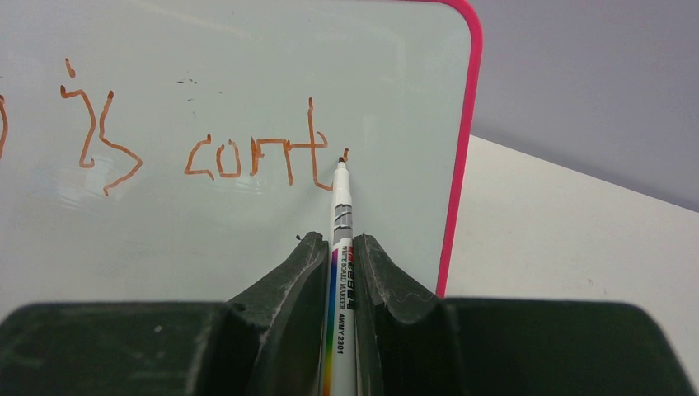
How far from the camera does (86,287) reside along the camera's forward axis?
0.225 meters

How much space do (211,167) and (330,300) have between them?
4.79 inches

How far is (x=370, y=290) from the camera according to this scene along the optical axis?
8.5 centimetres

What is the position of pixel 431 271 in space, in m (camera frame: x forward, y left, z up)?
(0.232, -0.055, -0.048)

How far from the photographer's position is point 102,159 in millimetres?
196

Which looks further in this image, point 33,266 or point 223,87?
point 33,266

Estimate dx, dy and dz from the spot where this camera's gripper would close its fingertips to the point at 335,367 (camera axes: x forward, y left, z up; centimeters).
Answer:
(-4.9, 0.0, -3.0)

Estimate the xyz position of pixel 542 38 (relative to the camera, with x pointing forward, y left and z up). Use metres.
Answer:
(0.390, -0.216, 0.175)

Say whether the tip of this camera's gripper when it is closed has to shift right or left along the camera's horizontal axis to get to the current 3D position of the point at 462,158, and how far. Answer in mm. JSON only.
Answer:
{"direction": "right", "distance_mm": 69}

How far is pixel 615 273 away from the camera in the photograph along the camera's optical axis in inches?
15.61

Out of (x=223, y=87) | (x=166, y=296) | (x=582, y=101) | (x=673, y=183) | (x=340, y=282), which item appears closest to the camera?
(x=340, y=282)

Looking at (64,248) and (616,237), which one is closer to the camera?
(64,248)

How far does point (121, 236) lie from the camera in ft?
0.699

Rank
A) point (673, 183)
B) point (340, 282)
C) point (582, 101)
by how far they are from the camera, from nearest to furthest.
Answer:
point (340, 282)
point (582, 101)
point (673, 183)

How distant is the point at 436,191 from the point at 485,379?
19.0cm

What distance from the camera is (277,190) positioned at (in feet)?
0.683

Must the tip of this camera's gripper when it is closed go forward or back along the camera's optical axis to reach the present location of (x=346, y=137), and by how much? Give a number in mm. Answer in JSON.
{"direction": "forward", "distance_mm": 50}

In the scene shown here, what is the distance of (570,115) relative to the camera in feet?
1.471

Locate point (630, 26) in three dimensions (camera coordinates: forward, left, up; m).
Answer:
(0.351, -0.281, 0.169)

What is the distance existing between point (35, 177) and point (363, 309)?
0.690 feet

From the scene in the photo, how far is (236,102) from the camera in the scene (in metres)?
0.189

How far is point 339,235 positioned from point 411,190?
8.6 cm

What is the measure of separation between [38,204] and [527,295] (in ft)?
1.371

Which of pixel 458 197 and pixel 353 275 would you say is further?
pixel 458 197

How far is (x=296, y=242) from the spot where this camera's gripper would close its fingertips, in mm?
77

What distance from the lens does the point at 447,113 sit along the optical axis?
0.643 feet

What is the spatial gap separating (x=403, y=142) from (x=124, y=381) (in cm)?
18.5
